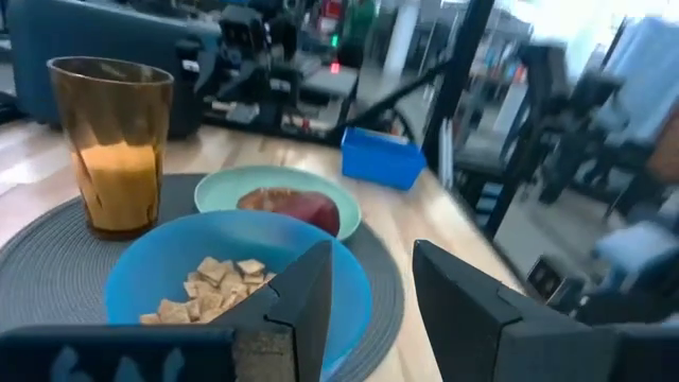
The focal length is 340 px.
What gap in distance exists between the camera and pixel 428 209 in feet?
1.918

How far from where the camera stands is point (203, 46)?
1.607 feet

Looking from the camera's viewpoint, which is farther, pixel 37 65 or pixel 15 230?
pixel 37 65

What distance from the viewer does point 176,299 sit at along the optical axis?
0.270 metres

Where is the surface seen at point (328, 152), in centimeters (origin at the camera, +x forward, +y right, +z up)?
(72.5, -3.0, 8.8)

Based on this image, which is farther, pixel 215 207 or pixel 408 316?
pixel 215 207

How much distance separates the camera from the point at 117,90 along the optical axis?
0.899ft

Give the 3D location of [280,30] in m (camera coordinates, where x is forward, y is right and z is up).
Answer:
(0.533, -0.097, 0.256)

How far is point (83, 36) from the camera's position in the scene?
46.2 cm

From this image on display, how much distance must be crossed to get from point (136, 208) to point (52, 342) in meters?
0.344

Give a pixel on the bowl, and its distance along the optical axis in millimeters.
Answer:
[213,266], 297 millimeters

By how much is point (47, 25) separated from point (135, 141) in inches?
11.96

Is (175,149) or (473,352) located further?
(175,149)

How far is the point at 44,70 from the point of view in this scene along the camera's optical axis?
46.5 centimetres

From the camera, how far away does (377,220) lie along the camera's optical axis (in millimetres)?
512

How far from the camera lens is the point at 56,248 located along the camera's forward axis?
31.1 centimetres

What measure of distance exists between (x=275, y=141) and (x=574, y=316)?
572 millimetres

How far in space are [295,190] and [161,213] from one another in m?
0.169
